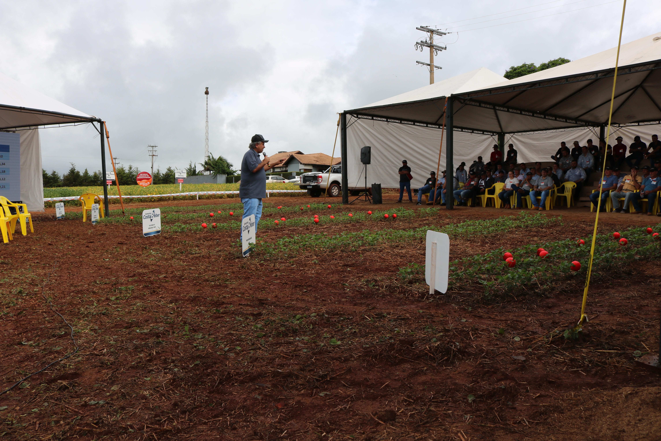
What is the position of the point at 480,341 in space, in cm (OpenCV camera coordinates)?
(105, 85, 309)

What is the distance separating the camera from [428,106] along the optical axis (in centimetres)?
1612

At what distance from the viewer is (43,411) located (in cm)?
239

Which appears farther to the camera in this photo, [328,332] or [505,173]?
[505,173]

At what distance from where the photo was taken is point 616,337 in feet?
9.76

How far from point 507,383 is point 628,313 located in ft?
5.39

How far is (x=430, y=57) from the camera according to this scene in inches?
1213

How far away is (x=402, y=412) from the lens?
2250 millimetres

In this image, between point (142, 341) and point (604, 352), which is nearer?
point (604, 352)

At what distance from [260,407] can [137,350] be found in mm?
1266

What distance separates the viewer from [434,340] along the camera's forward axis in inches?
121

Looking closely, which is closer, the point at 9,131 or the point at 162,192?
the point at 9,131

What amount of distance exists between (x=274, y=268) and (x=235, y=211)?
30.8ft

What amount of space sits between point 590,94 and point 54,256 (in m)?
15.4

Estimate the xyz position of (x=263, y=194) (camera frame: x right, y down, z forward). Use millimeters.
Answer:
(-1082, -424, 7074)

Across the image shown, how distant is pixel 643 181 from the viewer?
11117mm

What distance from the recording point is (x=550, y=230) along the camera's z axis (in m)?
8.39

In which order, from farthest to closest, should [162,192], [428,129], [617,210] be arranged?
[162,192] > [428,129] > [617,210]

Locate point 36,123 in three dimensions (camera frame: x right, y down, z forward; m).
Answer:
(-9.27, -3.07, 13.91)

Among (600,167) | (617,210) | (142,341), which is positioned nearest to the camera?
(142,341)

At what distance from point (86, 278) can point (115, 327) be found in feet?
7.26

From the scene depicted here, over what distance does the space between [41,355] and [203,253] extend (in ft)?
12.8

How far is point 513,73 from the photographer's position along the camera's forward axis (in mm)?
31812
